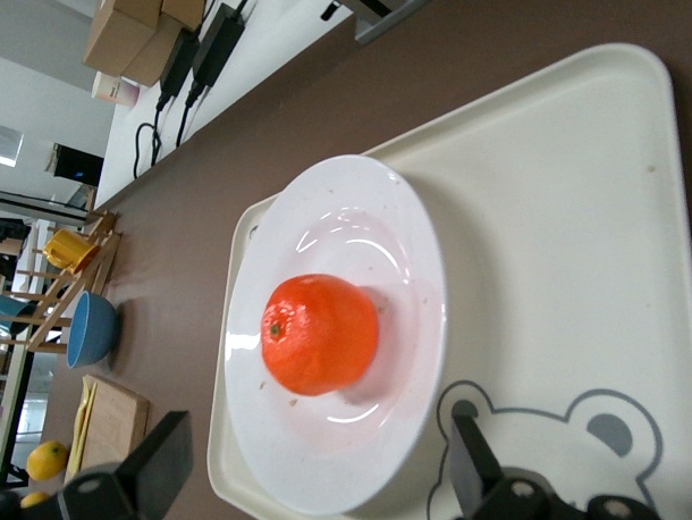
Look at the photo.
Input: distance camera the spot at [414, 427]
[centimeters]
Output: About 22.2 cm
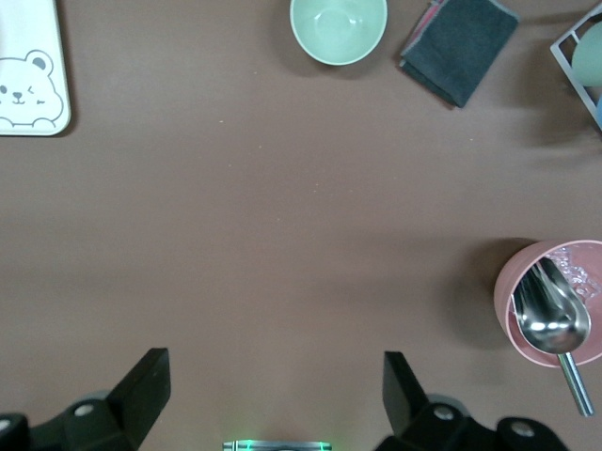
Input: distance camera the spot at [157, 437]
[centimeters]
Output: About 63.7 cm
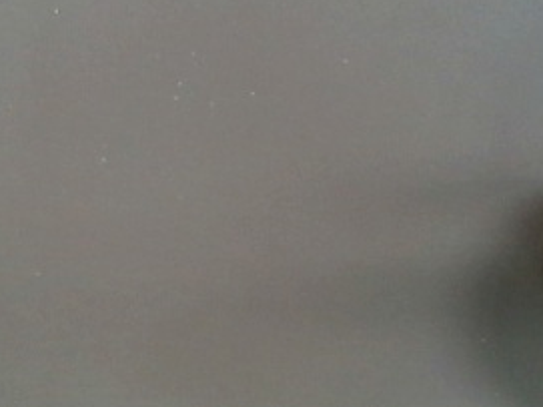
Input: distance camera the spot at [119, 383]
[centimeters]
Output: About 60.7 cm
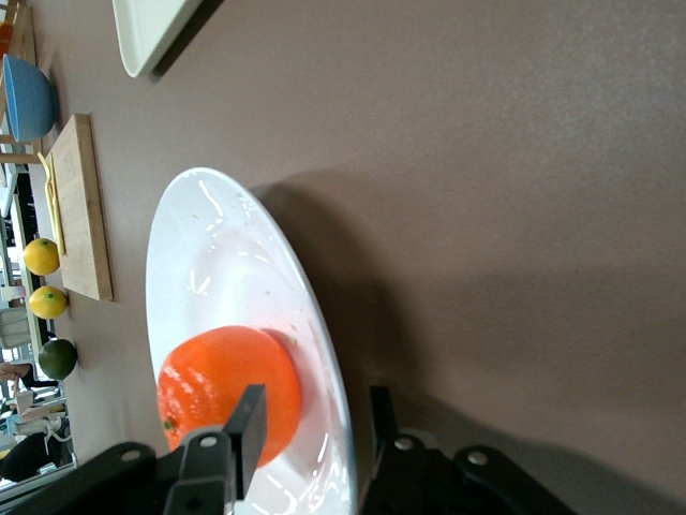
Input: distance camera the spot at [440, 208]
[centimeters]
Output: About 14.2 cm
